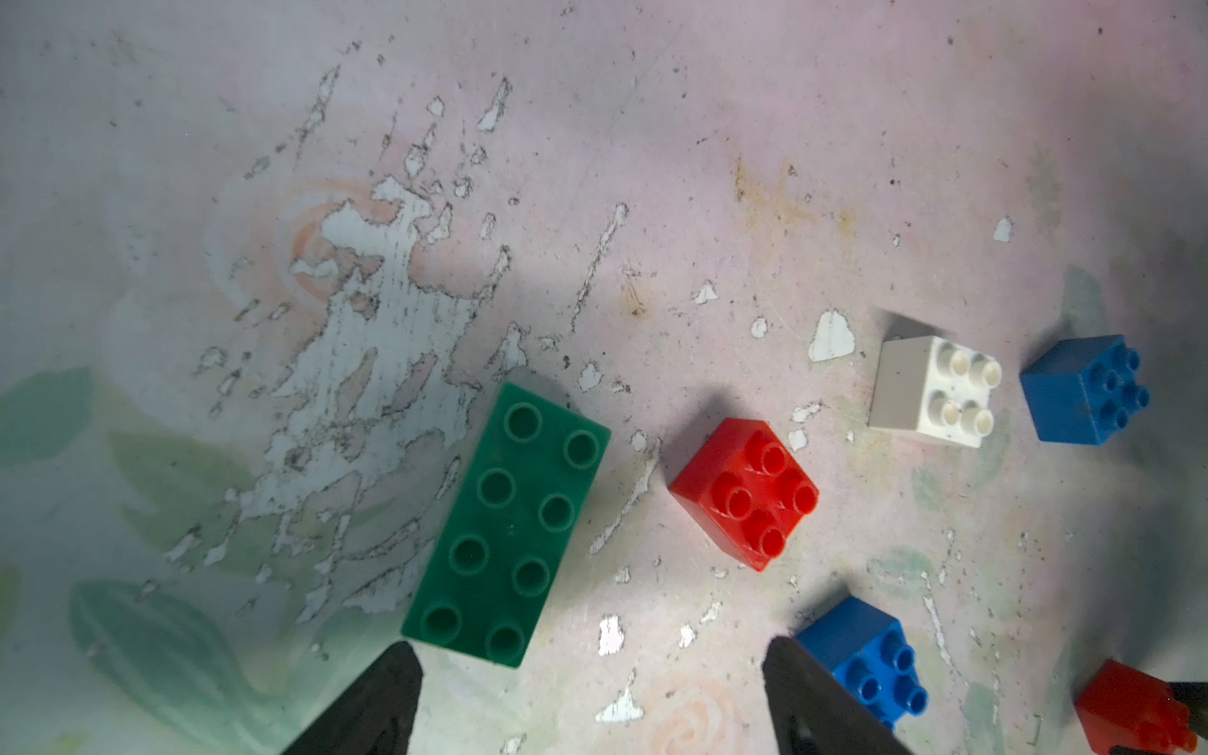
### How wide does the hand have to open to take the long green lego brick seen at <492, 570>? Round it. Write numbers in words.
three centimetres

### Which is closer to the camera if you compare the blue brick seen at <853, 640> and the long green lego brick seen at <492, 570>?
the long green lego brick

